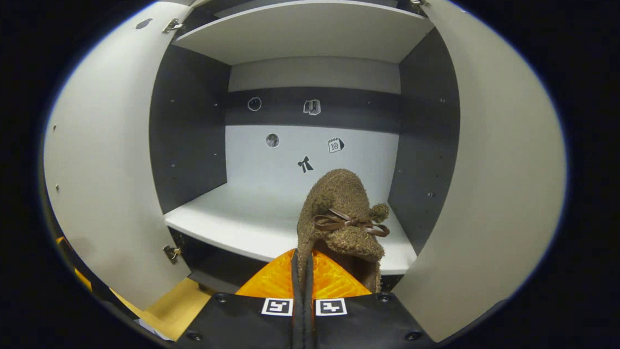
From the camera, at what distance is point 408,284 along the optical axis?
17.0cm

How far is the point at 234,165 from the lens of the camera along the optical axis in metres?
0.490

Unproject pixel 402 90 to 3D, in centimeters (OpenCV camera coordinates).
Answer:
(22.9, -23.3, 34.0)

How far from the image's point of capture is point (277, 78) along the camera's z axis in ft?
1.316

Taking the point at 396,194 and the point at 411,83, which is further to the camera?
the point at 396,194

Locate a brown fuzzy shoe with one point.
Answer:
[341,216]

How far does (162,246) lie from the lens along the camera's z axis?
234mm

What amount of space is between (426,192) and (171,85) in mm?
524

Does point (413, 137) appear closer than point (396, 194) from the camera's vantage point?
Yes

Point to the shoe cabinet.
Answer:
(307,30)

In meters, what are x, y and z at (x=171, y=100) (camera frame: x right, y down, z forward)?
(-0.283, -0.176, 0.247)

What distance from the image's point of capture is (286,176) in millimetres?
472

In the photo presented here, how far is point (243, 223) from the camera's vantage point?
300 millimetres

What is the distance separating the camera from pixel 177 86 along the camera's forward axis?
0.251 m

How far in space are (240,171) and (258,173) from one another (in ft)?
0.198

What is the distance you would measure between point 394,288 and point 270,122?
49.4cm

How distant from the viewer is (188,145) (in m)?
0.330

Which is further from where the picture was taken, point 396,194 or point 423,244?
point 396,194

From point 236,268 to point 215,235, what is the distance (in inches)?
7.81
